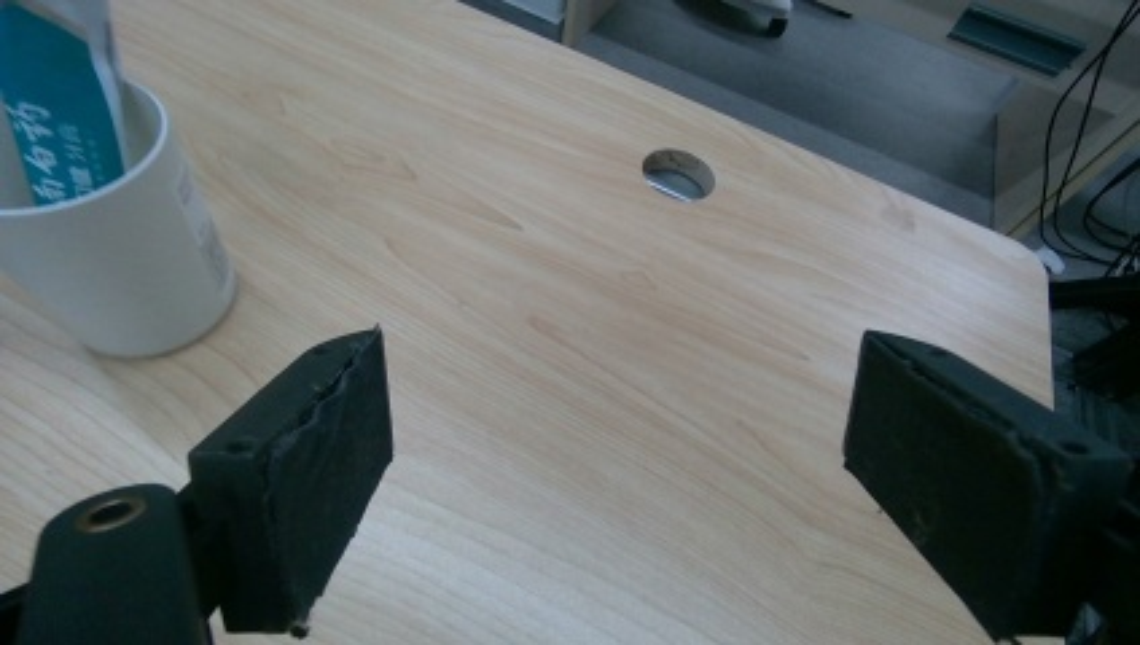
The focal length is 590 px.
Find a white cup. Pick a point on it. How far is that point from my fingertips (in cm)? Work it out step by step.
Where the fingertips would meet: at (615, 356), depth ≈ 11.2 cm
White cup: at (111, 253), depth ≈ 20.7 cm
Forward = object depth - fingertip depth = 20.7 - 11.2 = 9.5 cm
Right of the fingertips ≈ -17.2 cm
Down from the fingertips ≈ -3.1 cm
Total distance = sqrt(forward^2 + right^2 + down^2) = sqrt(9.5^2 + (-17.2)^2 + (-3.1)^2) = 19.9 cm
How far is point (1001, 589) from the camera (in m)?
0.07
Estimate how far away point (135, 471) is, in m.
0.23
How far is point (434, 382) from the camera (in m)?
0.28
